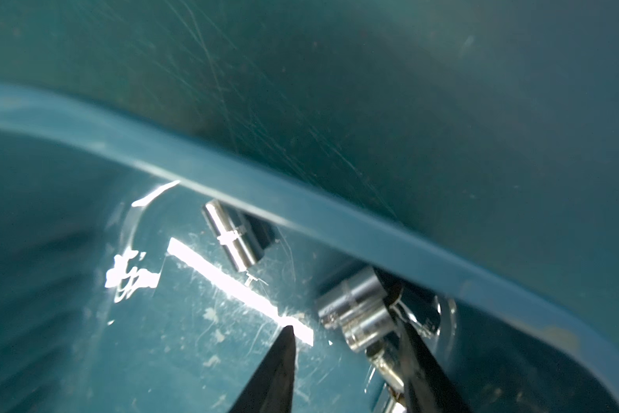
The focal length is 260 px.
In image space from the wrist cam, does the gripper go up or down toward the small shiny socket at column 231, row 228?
Up.
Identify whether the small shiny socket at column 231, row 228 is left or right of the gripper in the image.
Left.
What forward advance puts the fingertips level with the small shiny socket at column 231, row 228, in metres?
0.017 metres.
